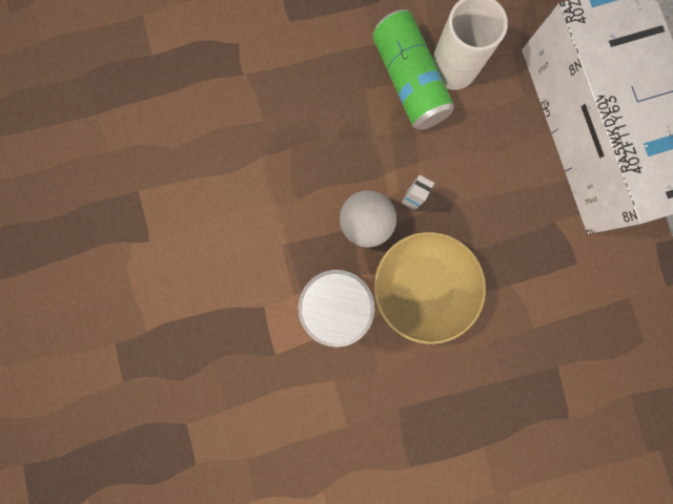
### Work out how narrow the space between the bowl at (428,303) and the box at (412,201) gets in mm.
33 mm.

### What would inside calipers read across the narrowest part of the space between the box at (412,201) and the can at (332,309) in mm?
111 mm.

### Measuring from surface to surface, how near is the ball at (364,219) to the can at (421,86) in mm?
97 mm.

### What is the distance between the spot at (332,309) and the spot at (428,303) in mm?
158 mm.

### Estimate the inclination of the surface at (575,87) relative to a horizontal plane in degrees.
90°.

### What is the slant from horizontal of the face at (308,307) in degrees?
0°.

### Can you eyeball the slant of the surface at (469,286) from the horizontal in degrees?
53°.

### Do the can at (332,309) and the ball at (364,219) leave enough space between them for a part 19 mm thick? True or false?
True.

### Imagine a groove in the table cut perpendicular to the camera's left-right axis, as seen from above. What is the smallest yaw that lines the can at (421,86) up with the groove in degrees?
23°.

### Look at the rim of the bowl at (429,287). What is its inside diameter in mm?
123 mm.

